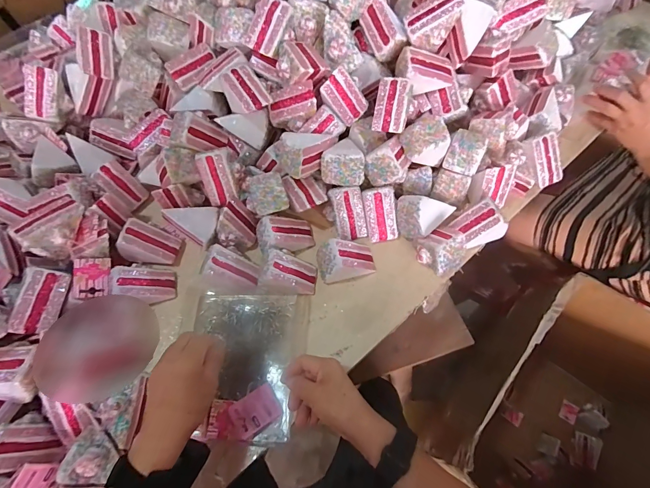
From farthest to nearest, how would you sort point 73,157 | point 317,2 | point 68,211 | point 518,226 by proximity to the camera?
point 518,226 > point 73,157 > point 317,2 > point 68,211

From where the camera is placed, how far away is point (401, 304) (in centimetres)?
52.5

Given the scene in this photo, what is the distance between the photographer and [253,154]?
59.1cm

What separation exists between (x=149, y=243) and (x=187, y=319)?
5.73 inches

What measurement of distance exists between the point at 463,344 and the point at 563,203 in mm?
431

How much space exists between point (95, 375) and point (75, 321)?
0.085 metres

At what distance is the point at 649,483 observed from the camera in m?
0.879

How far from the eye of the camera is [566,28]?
717 millimetres

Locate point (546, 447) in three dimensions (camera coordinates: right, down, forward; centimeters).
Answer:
(72.3, 66.2, 108.5)

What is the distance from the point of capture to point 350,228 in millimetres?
569

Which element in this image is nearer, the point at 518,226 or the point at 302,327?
the point at 302,327

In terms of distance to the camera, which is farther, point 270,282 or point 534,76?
point 534,76

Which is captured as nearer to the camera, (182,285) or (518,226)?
(182,285)

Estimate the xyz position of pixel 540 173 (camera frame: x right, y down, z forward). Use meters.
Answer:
(0.383, -0.125, 0.591)

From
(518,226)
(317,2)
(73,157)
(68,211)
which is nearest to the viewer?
(68,211)

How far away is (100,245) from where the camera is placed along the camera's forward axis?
50.8cm

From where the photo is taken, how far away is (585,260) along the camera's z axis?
78.4 cm

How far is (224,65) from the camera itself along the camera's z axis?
1.792 feet

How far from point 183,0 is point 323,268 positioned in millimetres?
526

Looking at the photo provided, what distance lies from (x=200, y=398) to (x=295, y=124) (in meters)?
0.426

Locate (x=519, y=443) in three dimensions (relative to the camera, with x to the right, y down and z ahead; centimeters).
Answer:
(63.5, 64.8, 108.2)

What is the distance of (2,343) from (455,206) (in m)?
0.688

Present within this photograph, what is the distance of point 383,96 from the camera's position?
535mm
